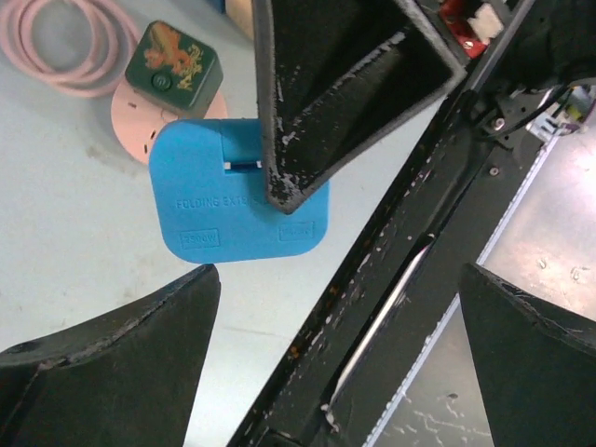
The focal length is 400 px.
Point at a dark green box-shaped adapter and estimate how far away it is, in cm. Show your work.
Pixel: (173, 70)
Edges: (158, 104), (193, 38)
Span in the image = sqrt((193 - 158)**2 + (104 - 38)**2) = 75 px
Actual span ~ 5.9 cm
Distance from the camera = focal length * actual span / span in the image = 400 * 5.9 / 75 = 31.5 cm
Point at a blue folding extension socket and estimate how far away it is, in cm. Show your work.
Pixel: (223, 227)
Edges: (237, 119), (240, 259)
Span in the image = sqrt((240 - 237)**2 + (259 - 119)**2) = 140 px
Actual span ~ 5.6 cm
Distance from the camera = focal length * actual span / span in the image = 400 * 5.6 / 140 = 16.0 cm
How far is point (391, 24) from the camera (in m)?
0.116
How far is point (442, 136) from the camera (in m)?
0.458
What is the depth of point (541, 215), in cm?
49.5
